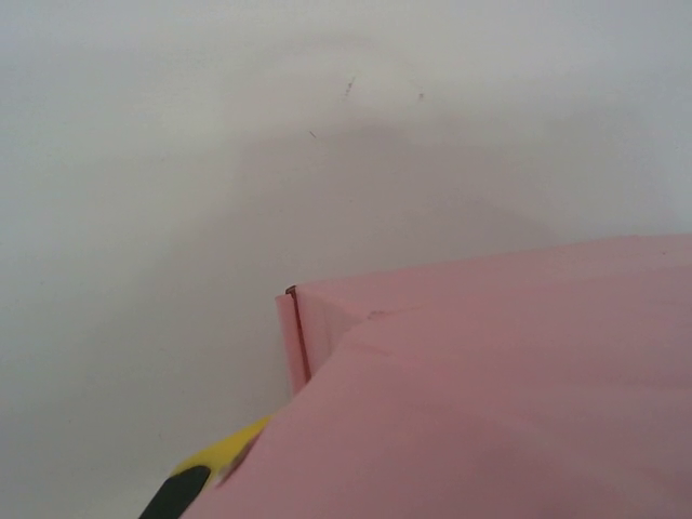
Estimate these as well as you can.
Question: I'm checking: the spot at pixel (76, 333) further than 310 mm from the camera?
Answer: No.

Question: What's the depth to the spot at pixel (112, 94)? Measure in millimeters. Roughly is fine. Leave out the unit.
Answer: 210

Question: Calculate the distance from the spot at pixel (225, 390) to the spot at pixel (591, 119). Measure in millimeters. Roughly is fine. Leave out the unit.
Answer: 246

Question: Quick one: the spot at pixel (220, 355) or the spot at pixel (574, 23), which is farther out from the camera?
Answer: spot at pixel (574, 23)

